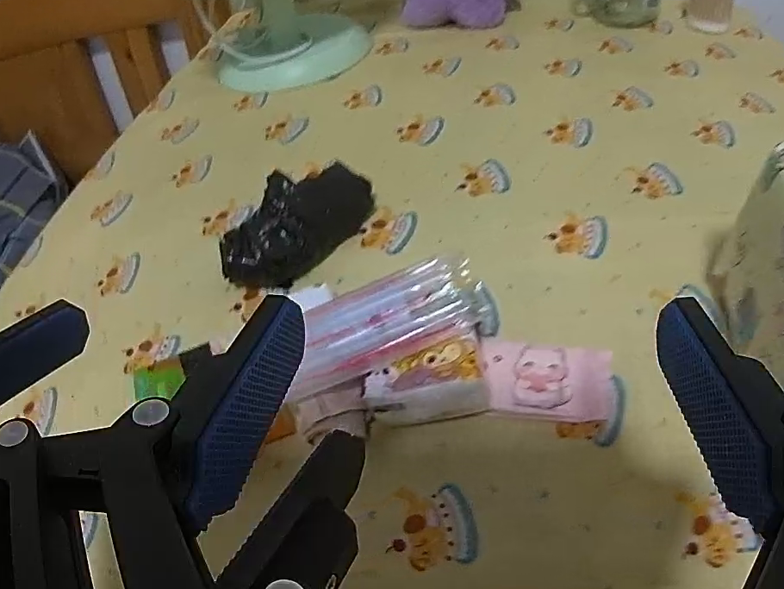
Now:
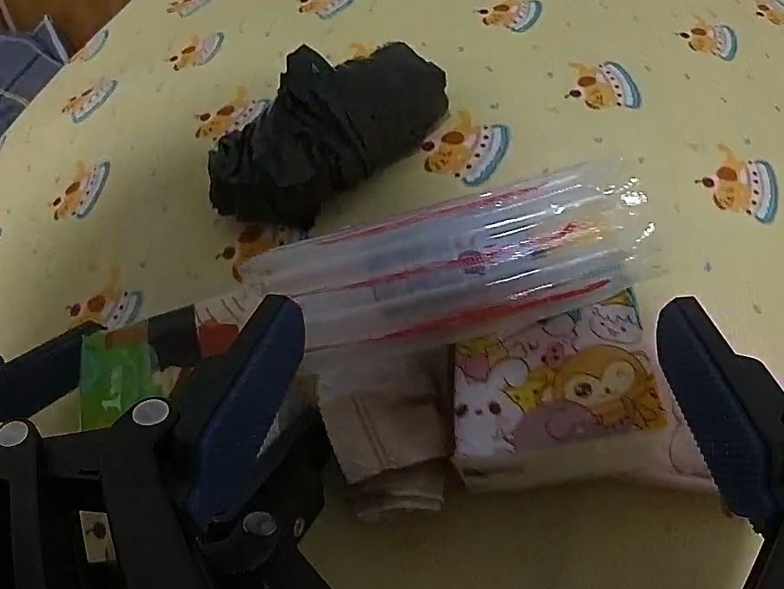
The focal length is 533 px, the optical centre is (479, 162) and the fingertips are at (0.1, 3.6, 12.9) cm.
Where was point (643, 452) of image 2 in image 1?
[479, 392]
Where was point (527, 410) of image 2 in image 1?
[402, 372]
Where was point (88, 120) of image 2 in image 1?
[114, 224]
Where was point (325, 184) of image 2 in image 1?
[298, 258]
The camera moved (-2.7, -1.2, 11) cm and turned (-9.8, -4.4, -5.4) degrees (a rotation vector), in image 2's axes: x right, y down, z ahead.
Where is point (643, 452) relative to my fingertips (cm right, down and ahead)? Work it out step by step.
In image 1: (479, 392)
Lens distortion: too large to triangulate
Estimated depth: about 11.0 cm
Right of the camera: about 3.9 cm
Down from the camera: about 7.0 cm
Offset = (right, down, depth) - fingertips = (3.9, 7.0, 11.0) - (0.1, 3.6, 12.9) = (3.8, 3.4, -1.9) cm
Would closing now pinch that exact spot? no
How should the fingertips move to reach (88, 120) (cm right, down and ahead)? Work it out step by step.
In image 1: (114, 224)
Lens distortion: significant, but it mostly cancels in the depth
With the camera's turn undone = (114, 224) rotated by (9.8, 4.4, 5.4) degrees = (171, 101)
Shift in x = 171 - 88 = 83 px
Pixels from centre = 171 - 479 = -308 px
Depth = (focal length * move right - pixels from centre * move ahead) / shift = (533 * (-2.7) - (-308) * 11) / 83 = (-1439.1 - (-3388)) / 83 = 1948.9 / 83 = 23.5 cm
Right of the camera: about -21.6 cm
Down from the camera: about -2.3 cm
Offset = (right, down, depth) - fingertips = (-21.6, -2.3, 23.5) - (0.1, 3.6, 12.9) = (-21.7, -5.9, 10.6) cm
Would closing now pinch that exact spot? no
